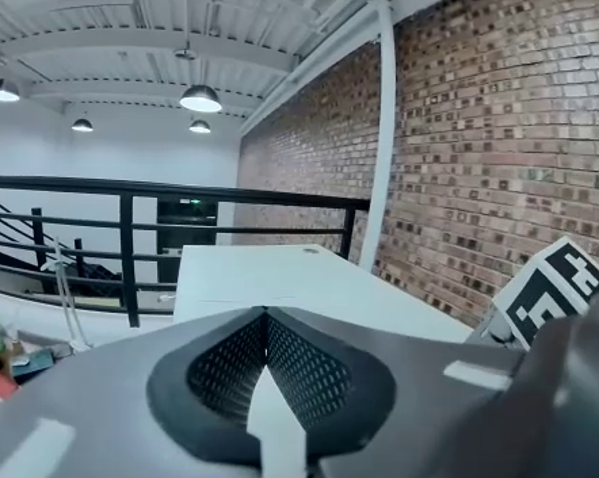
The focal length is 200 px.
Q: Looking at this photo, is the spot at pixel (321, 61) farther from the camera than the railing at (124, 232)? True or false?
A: True
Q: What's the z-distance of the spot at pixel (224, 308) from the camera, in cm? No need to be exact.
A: 41 centimetres
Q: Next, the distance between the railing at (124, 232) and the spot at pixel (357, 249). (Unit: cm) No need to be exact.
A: 163 centimetres
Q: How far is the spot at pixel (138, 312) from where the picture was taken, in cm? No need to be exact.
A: 100 centimetres
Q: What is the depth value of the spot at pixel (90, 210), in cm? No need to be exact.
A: 369 centimetres
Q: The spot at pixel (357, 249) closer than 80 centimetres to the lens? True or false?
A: False
